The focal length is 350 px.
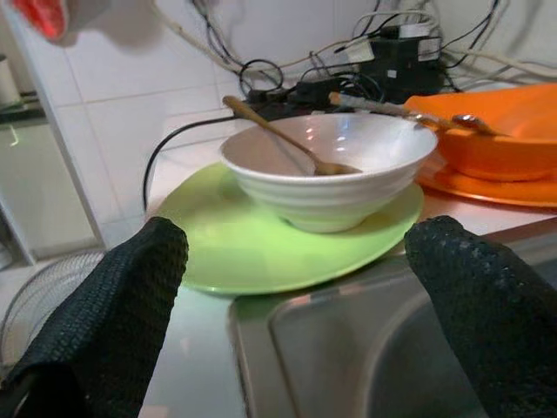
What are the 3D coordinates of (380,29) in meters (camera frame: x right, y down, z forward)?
(0.203, -0.353, 0.697)

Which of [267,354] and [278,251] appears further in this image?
[278,251]

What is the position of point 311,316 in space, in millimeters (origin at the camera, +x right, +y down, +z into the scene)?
(18, 62, 197)

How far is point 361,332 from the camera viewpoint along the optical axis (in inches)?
7.36

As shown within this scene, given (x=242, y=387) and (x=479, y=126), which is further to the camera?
(x=479, y=126)

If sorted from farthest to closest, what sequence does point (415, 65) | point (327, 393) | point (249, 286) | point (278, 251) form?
point (415, 65) > point (278, 251) > point (249, 286) > point (327, 393)

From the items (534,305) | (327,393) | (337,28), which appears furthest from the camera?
(337,28)

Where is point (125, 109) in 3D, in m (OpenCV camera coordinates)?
(-0.336, -0.211, 0.763)

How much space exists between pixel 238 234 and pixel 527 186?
0.824ft

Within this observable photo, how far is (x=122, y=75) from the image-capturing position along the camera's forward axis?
0.733 m

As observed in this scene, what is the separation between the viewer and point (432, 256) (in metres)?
0.088

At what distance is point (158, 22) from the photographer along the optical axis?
697 mm

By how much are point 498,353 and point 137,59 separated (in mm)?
809

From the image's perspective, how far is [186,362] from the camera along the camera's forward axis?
17.6cm

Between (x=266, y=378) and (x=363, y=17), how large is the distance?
81.8 cm

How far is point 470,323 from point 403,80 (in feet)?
2.123

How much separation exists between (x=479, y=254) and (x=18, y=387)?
8.4 centimetres

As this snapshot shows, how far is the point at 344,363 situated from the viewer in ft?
0.560

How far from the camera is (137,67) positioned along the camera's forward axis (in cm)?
73.1

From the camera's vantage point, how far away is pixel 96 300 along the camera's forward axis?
62 millimetres

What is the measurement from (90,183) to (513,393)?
2.942 ft

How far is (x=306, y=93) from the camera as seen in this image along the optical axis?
0.562 m

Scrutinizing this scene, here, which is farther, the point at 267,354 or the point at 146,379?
the point at 267,354
